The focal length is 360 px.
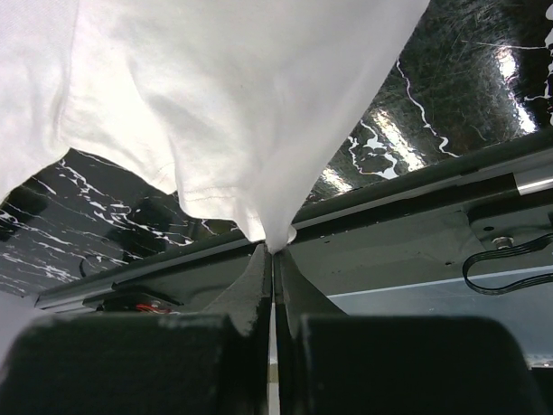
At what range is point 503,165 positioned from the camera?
0.210 metres

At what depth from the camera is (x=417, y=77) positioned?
15.8 cm

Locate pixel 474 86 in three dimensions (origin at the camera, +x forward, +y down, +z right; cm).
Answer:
(15.7, -5.4, 8.9)

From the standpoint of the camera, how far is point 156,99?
6.83 inches

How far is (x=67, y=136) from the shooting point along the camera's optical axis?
19.6 centimetres

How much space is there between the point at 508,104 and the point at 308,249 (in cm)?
19.3

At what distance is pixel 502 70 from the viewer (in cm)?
14.9

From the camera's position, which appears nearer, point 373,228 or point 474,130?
point 474,130

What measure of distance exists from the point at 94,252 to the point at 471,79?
0.401 m

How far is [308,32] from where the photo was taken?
14.4 centimetres

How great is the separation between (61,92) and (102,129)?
0.087ft

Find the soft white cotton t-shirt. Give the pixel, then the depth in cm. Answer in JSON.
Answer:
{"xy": [238, 96], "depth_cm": 17.3}

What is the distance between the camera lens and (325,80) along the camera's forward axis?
0.145 m

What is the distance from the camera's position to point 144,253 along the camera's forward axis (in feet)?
1.268

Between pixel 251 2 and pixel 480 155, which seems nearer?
pixel 251 2

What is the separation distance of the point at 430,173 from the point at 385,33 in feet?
0.372

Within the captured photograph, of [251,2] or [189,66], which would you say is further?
[189,66]

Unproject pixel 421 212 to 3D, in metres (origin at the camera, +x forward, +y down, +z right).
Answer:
(0.247, 0.004, 0.102)
